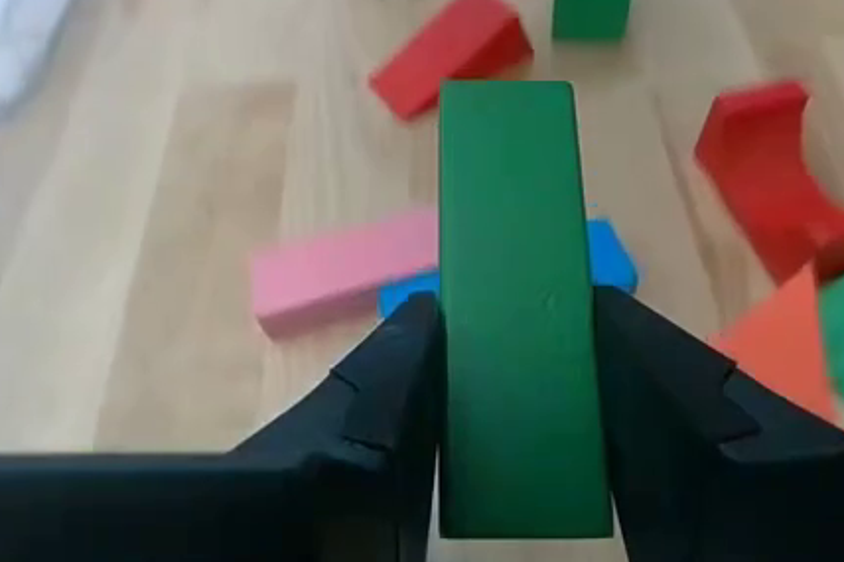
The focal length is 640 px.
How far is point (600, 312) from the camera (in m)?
0.094
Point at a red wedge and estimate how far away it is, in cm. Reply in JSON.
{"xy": [444, 48], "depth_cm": 24.5}
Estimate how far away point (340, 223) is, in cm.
21.8
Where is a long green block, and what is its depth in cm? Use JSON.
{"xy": [511, 314], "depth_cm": 9.4}
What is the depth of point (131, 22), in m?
0.285
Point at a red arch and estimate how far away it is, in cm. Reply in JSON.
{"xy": [787, 174], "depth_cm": 20.6}
